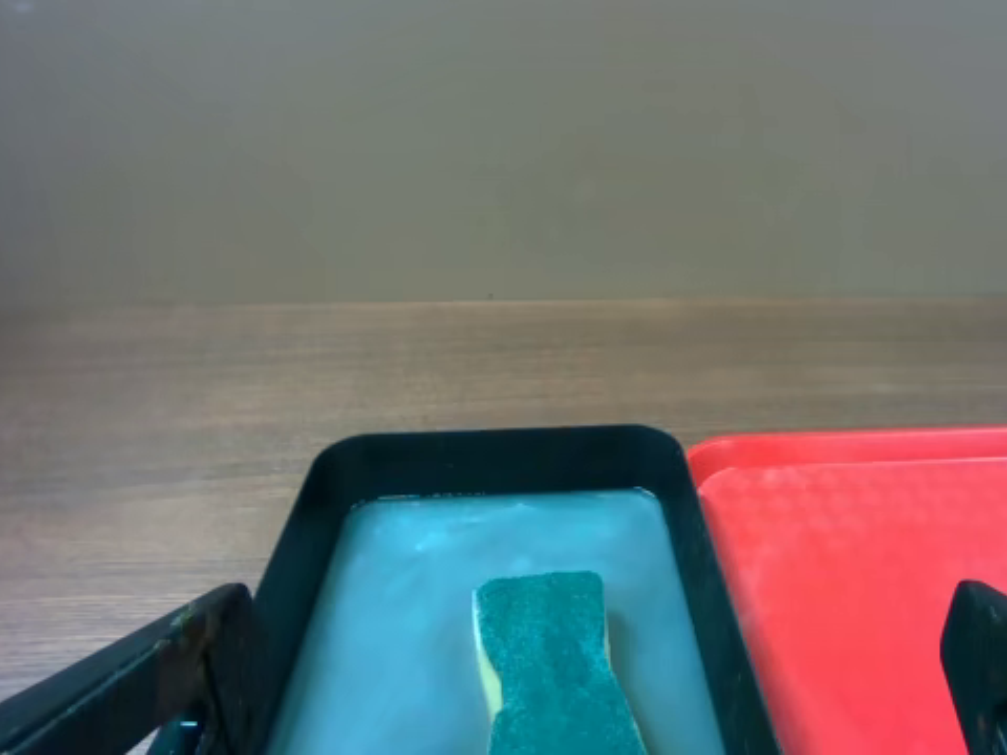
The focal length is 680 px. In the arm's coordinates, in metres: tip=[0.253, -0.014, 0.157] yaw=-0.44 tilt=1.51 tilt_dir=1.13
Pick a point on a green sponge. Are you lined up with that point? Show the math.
Green sponge: at (559, 712)
Where the gripper would land if it went straight down: below the image
Error right in the image: about -0.012 m
Error up in the image: about 0.083 m
Image right, in the arm's axes = (cos(yaw), sin(yaw)) = (cos(-0.44), sin(-0.44)) = (0.905, -0.426)
Image up, in the arm's axes = (-sin(yaw), cos(yaw)) = (0.426, 0.905)
Move = error right * image right + error up * image up = -0.012 * (0.905, -0.426) + 0.083 * (0.426, 0.905) = (0.024, 0.080) m
Target = tip + move = (0.253, -0.014) + (0.024, 0.080) = (0.277, 0.066) m
Distance to move = sqrt(0.024^2 + 0.080^2) = 0.084 m
Lined up (within 0.02 m)? 0.084 >= 0.02, so no
